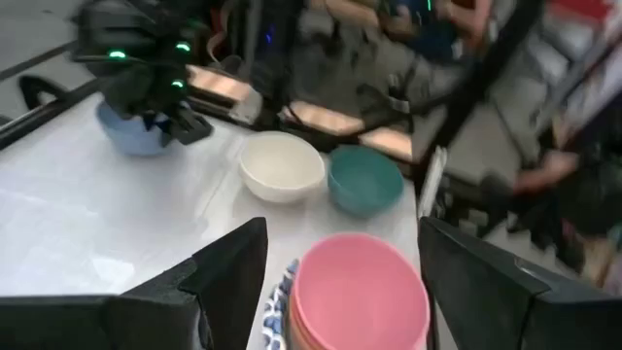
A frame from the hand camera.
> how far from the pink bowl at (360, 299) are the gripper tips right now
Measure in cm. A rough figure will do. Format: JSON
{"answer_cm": 32}
